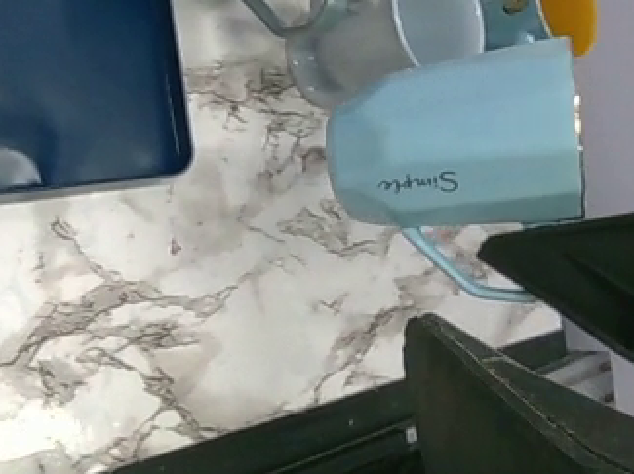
Query: Camera-to-spot at (235,244) range? Measure in centimeters. Answer in JSON.
Result: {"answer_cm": 44.8}
Query: If I'm looking through this camera, how far away is the spot at (301,270)? Measure in centimeters. Answer in JSON.
Result: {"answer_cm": 48.5}
Query: The spot at (572,350) or the spot at (203,16), which one's closer? Answer in JSON.
Result: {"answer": "spot at (203,16)"}
Query: Looking at this photo, what's the depth of the spot at (51,231)? Measure in centimeters. Answer in JSON.
Result: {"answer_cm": 36.4}
Query: Could you estimate how far the spot at (112,88) is from the camera? Measure in centimeters. Answer in JSON.
Result: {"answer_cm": 39.0}
Query: How far off is the spot at (127,416) from whoever took this picture? Measure in centimeters. Answer in JSON.
Result: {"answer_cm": 38.6}
Query: Measure how far the spot at (301,270) and the spot at (203,16) are from each other. Measure in centimeters. Answer in JSON.
Result: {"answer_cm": 16.6}
